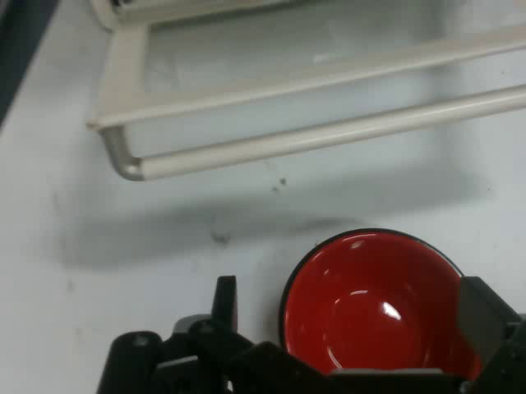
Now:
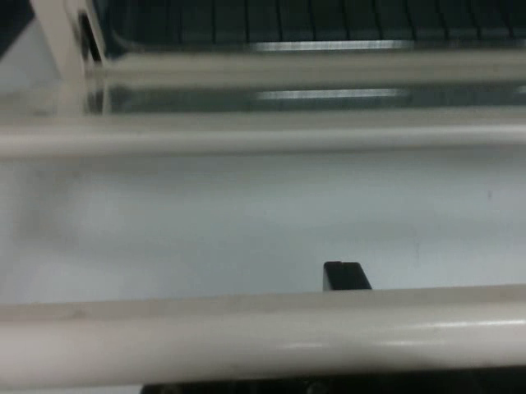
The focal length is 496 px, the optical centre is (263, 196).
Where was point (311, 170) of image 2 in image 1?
[257, 42]
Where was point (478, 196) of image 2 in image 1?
[359, 42]
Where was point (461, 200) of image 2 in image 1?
[349, 46]
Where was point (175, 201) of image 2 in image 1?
[179, 72]
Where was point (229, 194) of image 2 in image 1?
[210, 63]
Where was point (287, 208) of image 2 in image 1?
[246, 66]
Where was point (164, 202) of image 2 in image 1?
[173, 73]
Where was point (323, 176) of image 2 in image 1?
[265, 44]
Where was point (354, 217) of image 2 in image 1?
[286, 66]
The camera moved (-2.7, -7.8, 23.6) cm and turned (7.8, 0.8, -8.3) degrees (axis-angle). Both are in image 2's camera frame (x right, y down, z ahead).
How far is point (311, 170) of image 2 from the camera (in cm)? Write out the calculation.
Same point in image 1: (257, 42)
Lens distortion: small
Corrected for the turn = (257, 42) rotated by (-7.8, -0.8, 8.3) degrees = (267, 113)
Shift in y = 113 - 170 = -57 px
Pixels from centre = 113 - 196 = -83 px
Depth = (focal length * move down - pixels from centre * move ahead) / shift = (496 * (-7.8) - (-83) * 23.6) / (-57) = (-3868.8 - (-1958.8)) / (-57) = -1910 / (-57) = 33.5 cm
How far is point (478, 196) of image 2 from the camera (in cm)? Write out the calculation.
Same point in image 1: (359, 42)
Lens distortion: small
Corrected for the turn = (359, 42) rotated by (-7.8, -0.8, 8.3) degrees = (365, 128)
Shift in x = 365 - 478 = -113 px
Pixels from centre = 365 - 263 = 102 px
Depth = (focal length * move right - pixels from centre * move ahead) / shift = (496 * (-2.7) - 102 * 23.6) / (-113) = (-1339.2 - 2407.2) / (-113) = -3746.4 / (-113) = 33.2 cm
